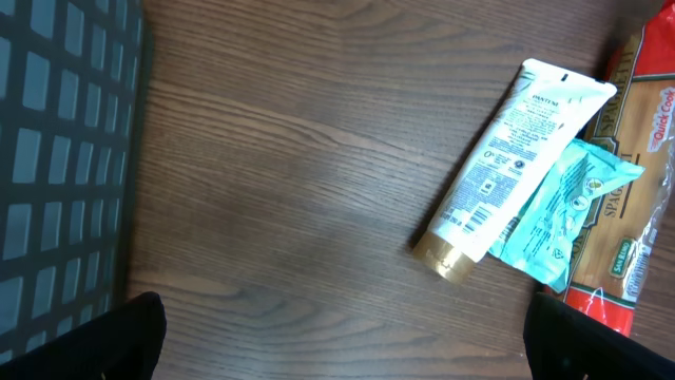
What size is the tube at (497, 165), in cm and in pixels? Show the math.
True size ≈ 20.9 cm
Edges: (422, 260), (573, 72)
Size in pixels = √((573 - 422)² + (260 - 72)²) = 241 px
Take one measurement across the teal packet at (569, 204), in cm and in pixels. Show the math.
True size ≈ 11.7 cm
Edges: (525, 271), (605, 151)
Size in pixels = √((605 - 525)² + (271 - 151)²) = 144 px
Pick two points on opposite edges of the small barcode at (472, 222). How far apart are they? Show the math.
True size ≈ 2.5 cm
Edges: (464, 231), (485, 209)
Size in pixels = √((485 - 464)² + (231 - 209)²) = 30 px
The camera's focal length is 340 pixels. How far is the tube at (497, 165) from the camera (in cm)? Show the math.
Depth = focal length · true size / size in pixels = 340 · 20.9 / 241 = 29.5 cm
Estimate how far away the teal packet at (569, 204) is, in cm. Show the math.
Depth = focal length · true size / size in pixels = 340 · 11.7 / 144 = 27.6 cm
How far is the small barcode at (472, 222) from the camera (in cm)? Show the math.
Depth = focal length · true size / size in pixels = 340 · 2.5 / 30 = 28.3 cm
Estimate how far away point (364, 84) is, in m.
0.314
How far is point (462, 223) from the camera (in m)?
0.273
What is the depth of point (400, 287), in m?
0.314
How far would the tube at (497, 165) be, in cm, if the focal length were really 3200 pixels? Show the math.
Depth = focal length · true size / size in pixels = 3200 · 20.9 / 241 = 277.5 cm
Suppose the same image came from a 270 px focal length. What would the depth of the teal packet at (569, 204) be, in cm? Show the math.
Depth = focal length · true size / size in pixels = 270 · 11.7 / 144 = 21.9 cm
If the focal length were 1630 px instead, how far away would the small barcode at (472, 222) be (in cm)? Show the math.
Depth = focal length · true size / size in pixels = 1630 · 2.5 / 30 = 135.8 cm
